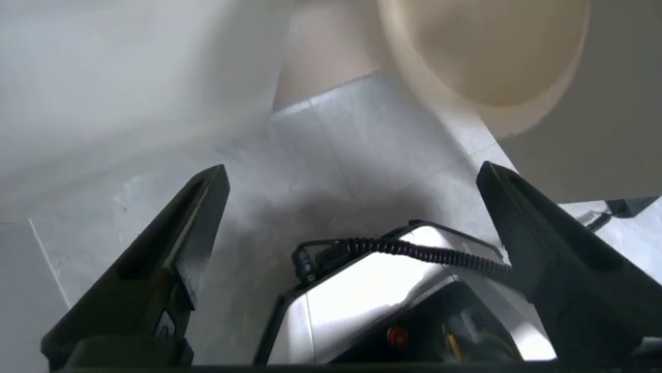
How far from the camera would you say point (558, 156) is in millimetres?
573

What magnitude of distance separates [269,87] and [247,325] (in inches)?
18.13

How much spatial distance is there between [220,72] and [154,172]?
1.221 feet

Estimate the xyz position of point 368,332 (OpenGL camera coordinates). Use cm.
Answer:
(5.5, -20.1, -47.5)

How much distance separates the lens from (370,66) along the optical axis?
60.4 cm

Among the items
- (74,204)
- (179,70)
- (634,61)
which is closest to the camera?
(179,70)

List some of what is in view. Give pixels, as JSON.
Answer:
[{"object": "bowl", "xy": [486, 52]}]

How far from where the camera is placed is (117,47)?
22.0 centimetres

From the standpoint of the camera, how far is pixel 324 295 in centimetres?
45.6

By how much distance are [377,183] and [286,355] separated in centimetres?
39.6

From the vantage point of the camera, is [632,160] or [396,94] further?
[396,94]

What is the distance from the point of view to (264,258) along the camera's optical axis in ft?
2.162

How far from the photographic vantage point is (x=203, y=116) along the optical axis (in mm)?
398

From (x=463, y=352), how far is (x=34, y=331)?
0.632 metres

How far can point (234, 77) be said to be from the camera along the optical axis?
344mm

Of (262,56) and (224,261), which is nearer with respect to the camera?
(262,56)

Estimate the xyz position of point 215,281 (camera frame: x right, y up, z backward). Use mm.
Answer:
(-216, -172, -633)

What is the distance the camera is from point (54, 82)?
221 mm
